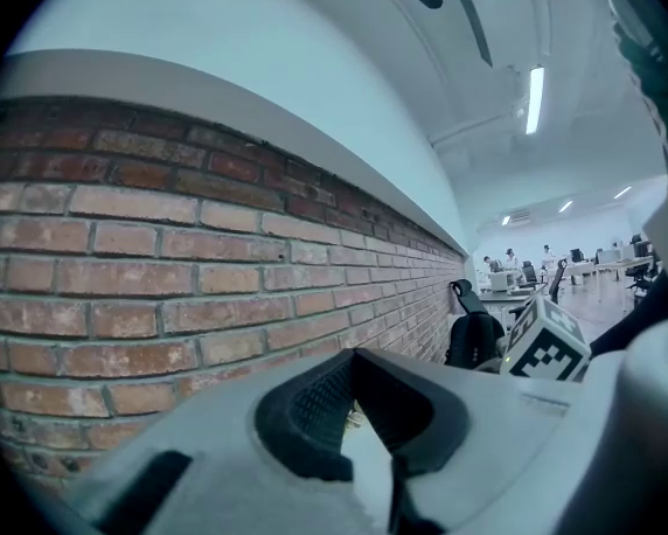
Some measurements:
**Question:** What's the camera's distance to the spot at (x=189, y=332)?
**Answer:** 230 mm.

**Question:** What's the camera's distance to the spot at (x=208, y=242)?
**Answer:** 274 mm.

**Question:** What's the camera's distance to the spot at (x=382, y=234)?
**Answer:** 699 mm.

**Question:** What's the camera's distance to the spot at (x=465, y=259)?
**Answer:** 2798 mm.

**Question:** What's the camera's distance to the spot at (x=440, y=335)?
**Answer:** 1095 mm.

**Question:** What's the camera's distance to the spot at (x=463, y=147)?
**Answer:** 2082 mm.

